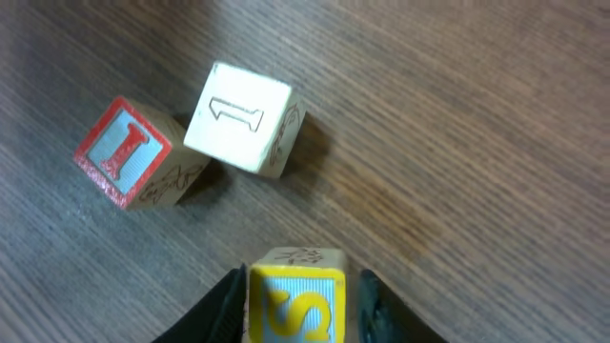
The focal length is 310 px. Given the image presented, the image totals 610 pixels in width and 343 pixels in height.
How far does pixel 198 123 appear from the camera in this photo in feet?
0.33

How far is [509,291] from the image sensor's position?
11.0cm

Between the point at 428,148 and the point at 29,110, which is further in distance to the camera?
the point at 29,110

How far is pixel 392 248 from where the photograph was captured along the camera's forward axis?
118 mm

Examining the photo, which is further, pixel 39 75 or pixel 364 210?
pixel 39 75

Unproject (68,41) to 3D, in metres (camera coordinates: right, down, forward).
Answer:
(-0.115, -0.063, 0.150)

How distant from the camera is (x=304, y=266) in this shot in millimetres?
84

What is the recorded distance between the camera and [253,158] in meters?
0.10

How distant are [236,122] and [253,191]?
0.04 m

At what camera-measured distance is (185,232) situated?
13.3 cm

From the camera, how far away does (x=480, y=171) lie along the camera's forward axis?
114 mm

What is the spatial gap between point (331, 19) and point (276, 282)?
10.5cm

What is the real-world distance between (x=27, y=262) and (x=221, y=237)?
0.10 m

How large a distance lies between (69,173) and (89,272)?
47mm

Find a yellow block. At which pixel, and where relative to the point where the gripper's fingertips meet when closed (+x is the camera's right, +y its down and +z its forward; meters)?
(297,290), offset (-0.001, -0.003, -0.013)

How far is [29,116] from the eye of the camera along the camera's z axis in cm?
15.1

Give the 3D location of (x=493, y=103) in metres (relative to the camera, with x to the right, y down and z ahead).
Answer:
(0.072, -0.025, 0.115)
